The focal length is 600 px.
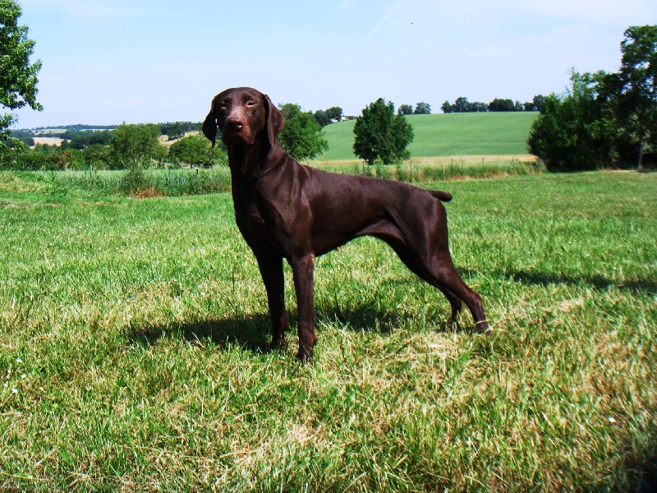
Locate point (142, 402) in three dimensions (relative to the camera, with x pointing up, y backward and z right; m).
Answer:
(-0.80, -3.09, -0.95)

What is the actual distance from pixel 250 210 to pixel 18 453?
5.66 ft

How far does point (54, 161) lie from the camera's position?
77.6 metres

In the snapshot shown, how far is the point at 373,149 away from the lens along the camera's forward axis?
71.6 meters

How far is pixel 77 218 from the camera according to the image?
521 inches

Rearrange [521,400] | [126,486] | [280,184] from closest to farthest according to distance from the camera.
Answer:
[126,486], [521,400], [280,184]

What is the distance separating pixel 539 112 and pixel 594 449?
217ft

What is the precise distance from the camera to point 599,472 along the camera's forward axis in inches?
91.3

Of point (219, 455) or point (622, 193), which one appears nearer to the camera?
point (219, 455)

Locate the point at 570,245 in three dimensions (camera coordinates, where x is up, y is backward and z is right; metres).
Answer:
(0.02, -7.91, 3.17)

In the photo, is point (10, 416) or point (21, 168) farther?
point (21, 168)

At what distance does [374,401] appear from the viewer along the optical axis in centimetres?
302

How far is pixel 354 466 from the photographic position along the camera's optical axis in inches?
96.8

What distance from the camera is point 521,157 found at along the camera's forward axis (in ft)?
201

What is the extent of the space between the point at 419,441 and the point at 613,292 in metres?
3.23

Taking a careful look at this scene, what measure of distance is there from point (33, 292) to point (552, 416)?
4589 millimetres

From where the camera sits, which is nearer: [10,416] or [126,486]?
[126,486]

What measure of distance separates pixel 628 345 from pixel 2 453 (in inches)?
132

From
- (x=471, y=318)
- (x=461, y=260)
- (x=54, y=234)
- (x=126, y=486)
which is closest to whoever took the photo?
(x=126, y=486)

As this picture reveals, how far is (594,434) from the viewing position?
2582 millimetres

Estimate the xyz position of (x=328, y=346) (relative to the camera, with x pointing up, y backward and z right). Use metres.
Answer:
(-0.64, -3.90, 0.00)

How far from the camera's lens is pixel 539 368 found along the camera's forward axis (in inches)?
133

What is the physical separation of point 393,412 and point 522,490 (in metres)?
0.78
